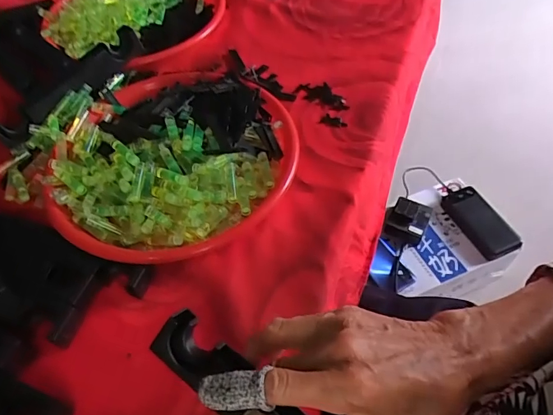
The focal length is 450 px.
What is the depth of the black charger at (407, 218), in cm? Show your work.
Edges: (417, 202), (402, 243)
Physical size ≈ 8.4 cm
Size in pixels = √((417 - 402)² + (243 - 202)²) = 44 px
Distance = focal length · physical size / size in pixels = 450 · 8.4 / 44 = 85.9 cm
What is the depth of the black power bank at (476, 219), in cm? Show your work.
Edges: (450, 190), (507, 253)
Physical size ≈ 16.3 cm
Size in pixels = √((507 - 450)² + (253 - 190)²) = 85 px
Distance = focal length · physical size / size in pixels = 450 · 16.3 / 85 = 86.3 cm
